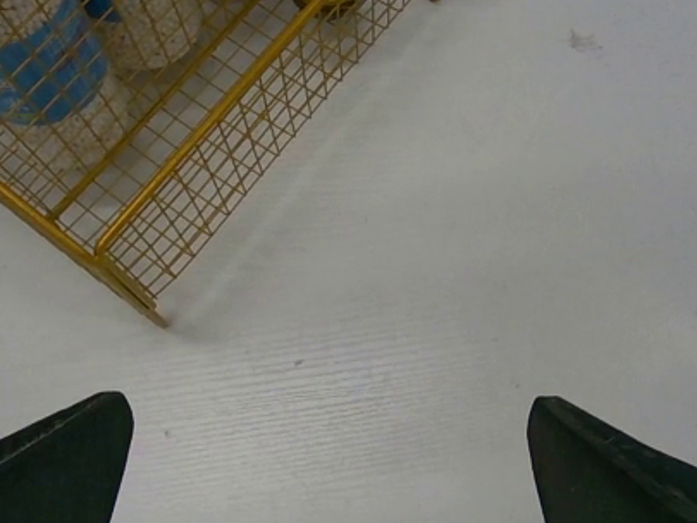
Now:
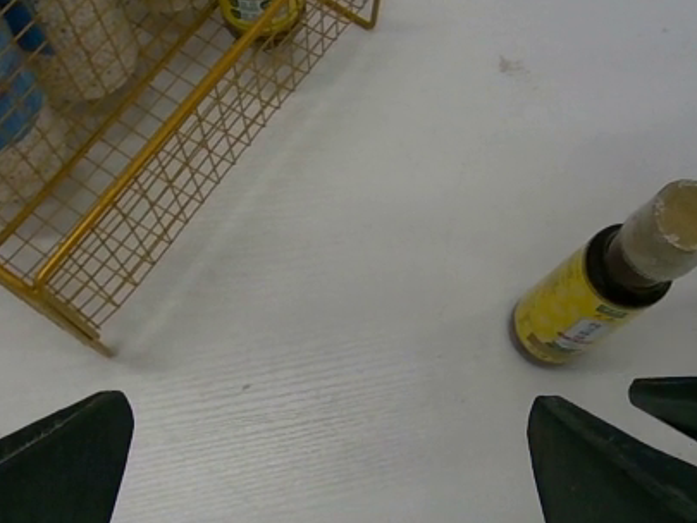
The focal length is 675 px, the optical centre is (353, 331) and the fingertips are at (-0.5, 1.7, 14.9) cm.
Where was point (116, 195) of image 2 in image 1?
[176, 165]
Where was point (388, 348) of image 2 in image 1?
[442, 329]
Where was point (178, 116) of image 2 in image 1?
[239, 86]
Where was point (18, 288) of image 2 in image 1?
[78, 254]
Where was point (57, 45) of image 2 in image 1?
[123, 12]
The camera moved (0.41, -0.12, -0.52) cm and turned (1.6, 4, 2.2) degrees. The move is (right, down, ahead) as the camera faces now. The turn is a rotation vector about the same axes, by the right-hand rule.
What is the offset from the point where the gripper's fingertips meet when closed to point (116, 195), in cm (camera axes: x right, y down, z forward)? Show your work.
Match in image 1: (176, 165)
Lens distortion: small
Without the rotation = (176, 165) rotated by (-1.6, -4, -2.2) degrees = (120, 189)
Shift in y = 189 - 195 = -6 px, too small to triangulate
Depth ≈ 24.7 cm
Right of the camera = (x - centre x) * depth / focal length = (116 - 353) * 24.7 / 675 = -8.7 cm
Down from the camera = (y - centre y) * depth / focal length = (195 - 331) * 24.7 / 675 = -5.0 cm
From the fingertips = (right, down, depth) - fingertips = (-8.7, -5.0, 24.7) - (-0.5, 1.7, 14.9) = (-8.2, -6.7, 9.8) cm
Between the fingers? no
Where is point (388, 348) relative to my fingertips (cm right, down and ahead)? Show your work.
Match in image 1: (442, 329)
Lens distortion: small
Without the rotation = (442, 329) rotated by (-1.6, -4, -2.2) degrees = (395, 345)
Shift in x = 395 - 388 = 7 px, too small to triangulate
Depth ≈ 35.8 cm
Right of the camera = (x - centre x) * depth / focal length = (388 - 353) * 35.8 / 675 = 1.9 cm
Down from the camera = (y - centre y) * depth / focal length = (348 - 331) * 35.8 / 675 = 0.9 cm
From the fingertips = (right, down, depth) - fingertips = (1.9, 0.9, 35.8) - (-0.5, 1.7, 14.9) = (2.4, -0.8, 20.9) cm
Between the fingers? no
